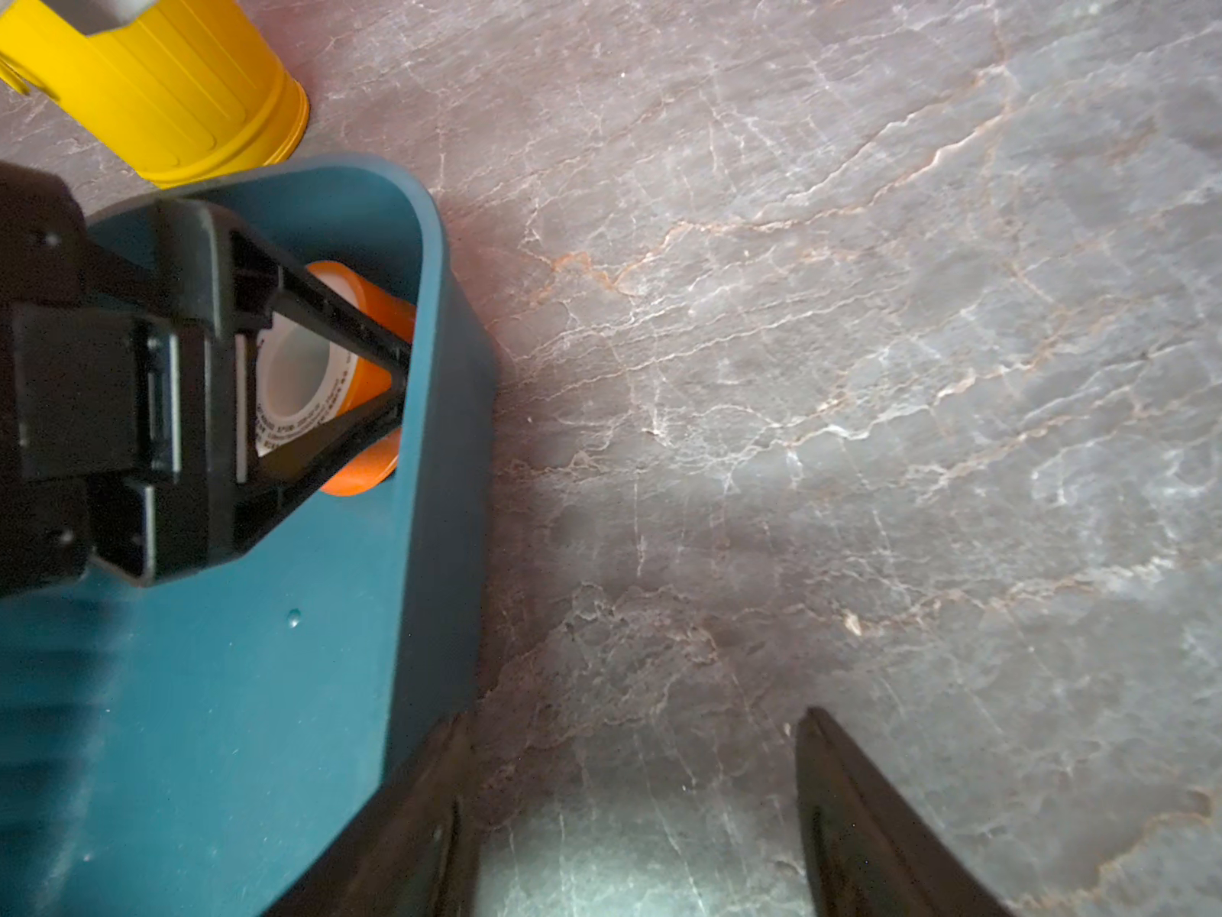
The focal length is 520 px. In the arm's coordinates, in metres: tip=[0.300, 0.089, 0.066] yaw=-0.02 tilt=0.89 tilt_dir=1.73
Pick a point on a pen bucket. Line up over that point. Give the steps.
Pen bucket: pixel (165, 103)
Spot straight below the gripper: (671, 725)
Offset right in the image: about -0.214 m
Offset up in the image: about 0.229 m
Image right, in the arm's axes = (cos(yaw), sin(yaw)) = (cos(-0.02), sin(-0.02)) = (1.000, -0.020)
Image up, in the arm's axes = (-sin(yaw), cos(yaw)) = (0.020, 1.000)
Move = offset right * image right + offset up * image up = -0.214 * (1.000, -0.020) + 0.229 * (0.020, 1.000) = (-0.209, 0.233) m
Target = tip + move = (0.300, 0.089) + (-0.209, 0.233) = (0.091, 0.322) m
Distance to move = sqrt((-0.209)^2 + 0.233^2) = 0.313 m
Already lined up (within 0.02 m)? 0.313 >= 0.02, so no
